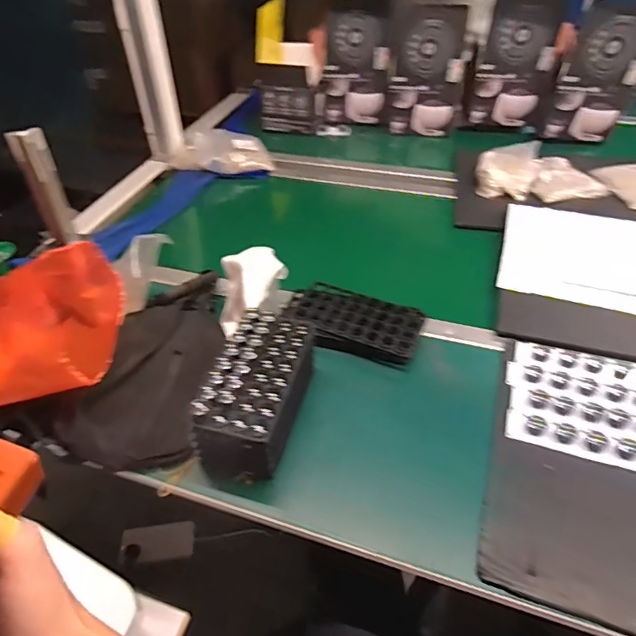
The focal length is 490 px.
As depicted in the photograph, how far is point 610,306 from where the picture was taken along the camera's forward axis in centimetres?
78.4

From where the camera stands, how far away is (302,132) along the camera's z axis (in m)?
1.33

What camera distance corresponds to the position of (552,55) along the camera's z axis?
1.15m

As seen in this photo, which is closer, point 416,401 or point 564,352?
point 564,352

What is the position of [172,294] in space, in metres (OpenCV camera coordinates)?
(-0.238, -0.037, 0.779)

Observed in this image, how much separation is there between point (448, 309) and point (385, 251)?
245mm

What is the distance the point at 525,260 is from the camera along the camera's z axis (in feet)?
2.83

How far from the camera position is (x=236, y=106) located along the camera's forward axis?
4.923 ft

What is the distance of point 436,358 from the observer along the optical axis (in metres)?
0.78

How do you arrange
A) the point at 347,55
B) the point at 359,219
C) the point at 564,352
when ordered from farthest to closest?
the point at 359,219 > the point at 347,55 > the point at 564,352

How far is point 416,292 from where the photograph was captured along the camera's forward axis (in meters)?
1.43

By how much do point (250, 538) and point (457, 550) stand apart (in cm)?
68.1

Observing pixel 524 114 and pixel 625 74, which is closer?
pixel 625 74

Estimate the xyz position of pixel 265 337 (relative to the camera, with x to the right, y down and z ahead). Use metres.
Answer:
(-0.070, 0.026, 0.636)

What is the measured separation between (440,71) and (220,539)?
1291 millimetres

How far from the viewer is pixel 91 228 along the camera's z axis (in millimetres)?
963

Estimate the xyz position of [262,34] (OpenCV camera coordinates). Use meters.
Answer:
(-0.140, -0.703, 1.201)

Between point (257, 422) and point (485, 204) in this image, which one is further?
point (485, 204)

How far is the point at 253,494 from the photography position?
78.8 centimetres

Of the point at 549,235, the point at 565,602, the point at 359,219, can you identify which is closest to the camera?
the point at 565,602

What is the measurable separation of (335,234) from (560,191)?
0.61 m

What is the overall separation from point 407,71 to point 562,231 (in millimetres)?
588

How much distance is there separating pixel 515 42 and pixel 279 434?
3.541 feet
